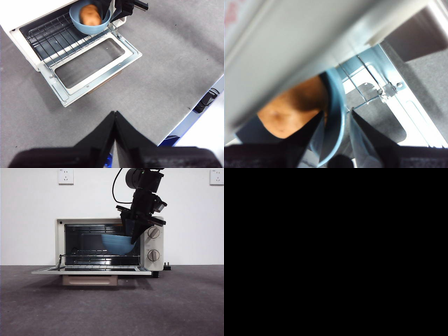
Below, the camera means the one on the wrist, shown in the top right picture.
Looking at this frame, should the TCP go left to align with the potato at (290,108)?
Yes.

